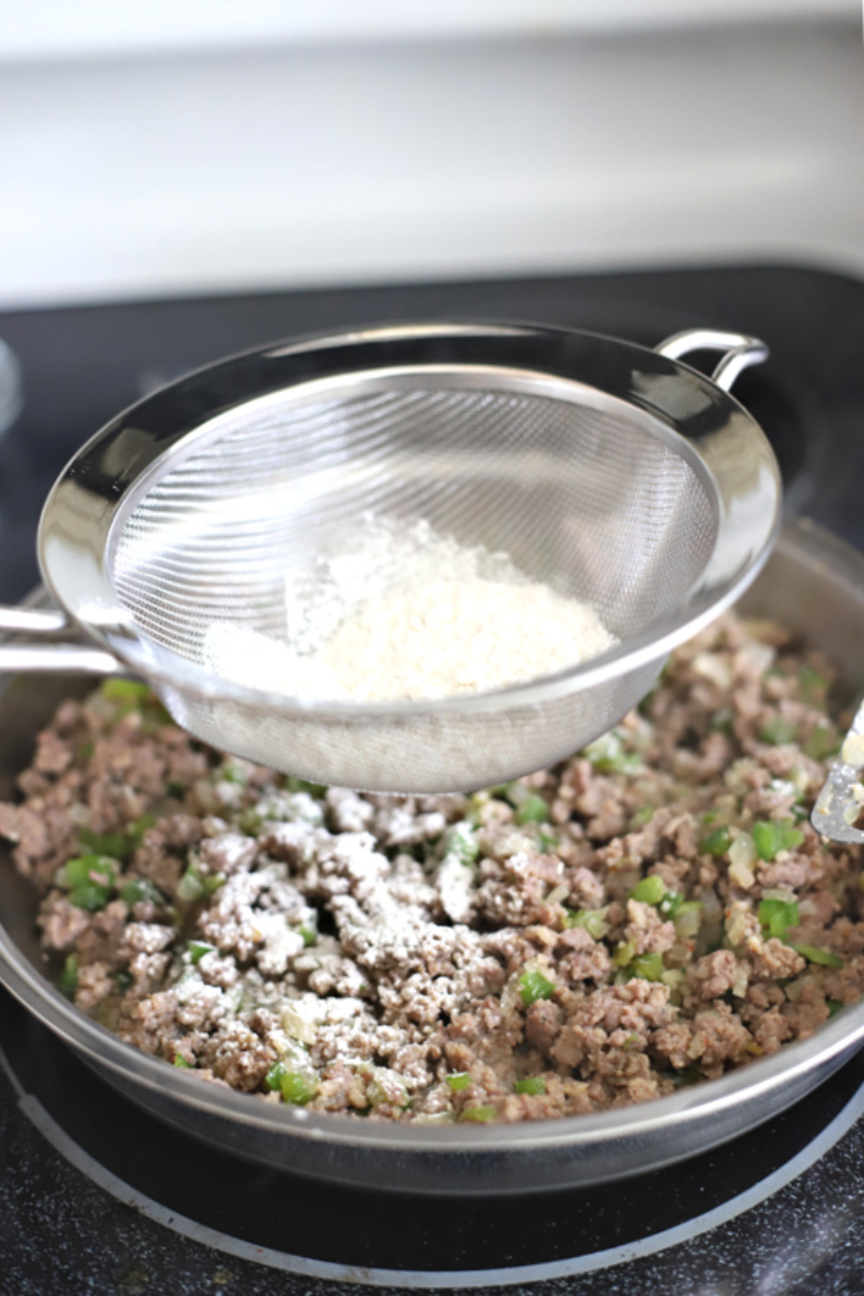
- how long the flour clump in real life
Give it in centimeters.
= 9.7
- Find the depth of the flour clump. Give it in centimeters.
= 42.4
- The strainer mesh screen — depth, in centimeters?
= 46.7
